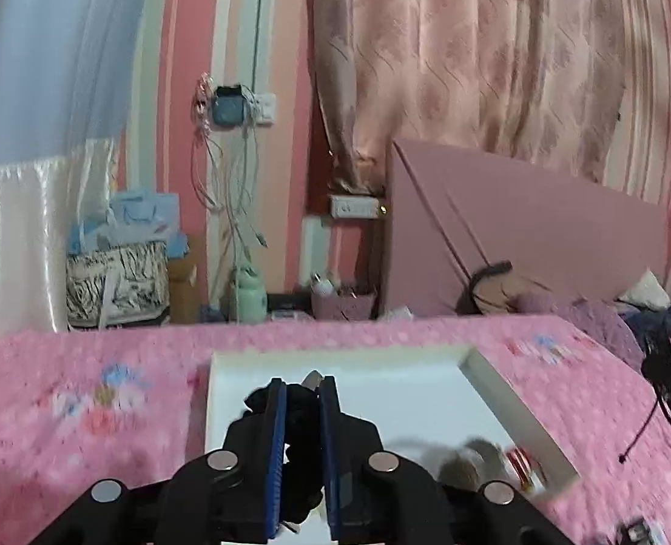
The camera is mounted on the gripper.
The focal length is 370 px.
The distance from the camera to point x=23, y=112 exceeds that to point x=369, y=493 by eleven inches.
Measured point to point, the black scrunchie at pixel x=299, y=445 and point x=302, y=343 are fifteen inches apart.
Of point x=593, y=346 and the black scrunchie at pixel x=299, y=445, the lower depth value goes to the black scrunchie at pixel x=299, y=445.
